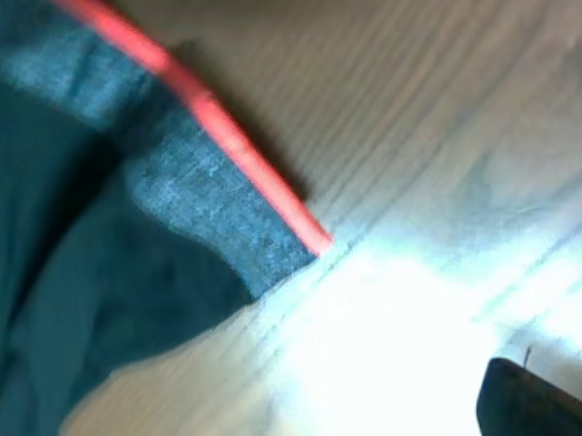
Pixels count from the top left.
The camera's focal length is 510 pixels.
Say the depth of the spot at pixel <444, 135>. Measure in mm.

229 mm or so.

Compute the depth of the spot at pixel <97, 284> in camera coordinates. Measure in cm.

24.1 cm, roughly.

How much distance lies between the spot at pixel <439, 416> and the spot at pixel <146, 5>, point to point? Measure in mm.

~243 mm

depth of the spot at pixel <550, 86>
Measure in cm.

About 22.4 cm.

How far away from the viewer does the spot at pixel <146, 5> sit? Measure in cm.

The spot at pixel <146, 5> sits about 21.4 cm away.

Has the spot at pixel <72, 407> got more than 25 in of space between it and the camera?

no

